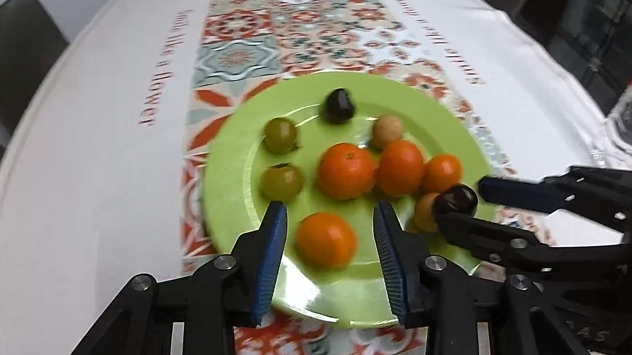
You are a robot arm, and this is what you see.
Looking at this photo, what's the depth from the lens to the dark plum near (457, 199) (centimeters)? 14.2 cm from the camera.
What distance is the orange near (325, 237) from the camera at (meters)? The camera is 0.156 m from the orange near (325, 237).
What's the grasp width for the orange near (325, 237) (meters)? The orange near (325, 237): about 0.038 m.
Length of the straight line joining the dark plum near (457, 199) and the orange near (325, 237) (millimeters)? Estimated: 76 mm.
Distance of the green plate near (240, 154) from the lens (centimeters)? Roughly 20.7 cm.
